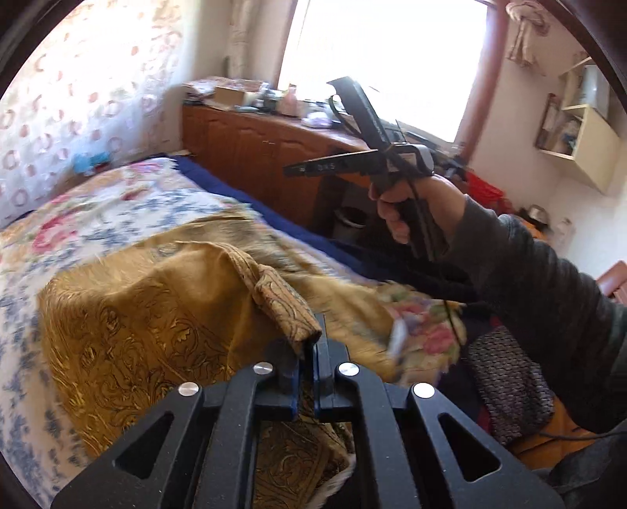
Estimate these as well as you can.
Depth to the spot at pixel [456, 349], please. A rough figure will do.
about 0.5 m

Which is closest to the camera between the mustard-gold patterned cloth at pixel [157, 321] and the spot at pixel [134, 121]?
the mustard-gold patterned cloth at pixel [157, 321]

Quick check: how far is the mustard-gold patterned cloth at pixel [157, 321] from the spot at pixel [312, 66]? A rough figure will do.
about 1.9 m

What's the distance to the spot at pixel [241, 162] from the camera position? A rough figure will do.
about 1.5 m

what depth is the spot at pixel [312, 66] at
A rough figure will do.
about 1.3 m

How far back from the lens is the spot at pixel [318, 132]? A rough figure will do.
about 1.2 m

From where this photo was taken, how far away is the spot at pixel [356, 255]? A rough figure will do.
about 0.8 m

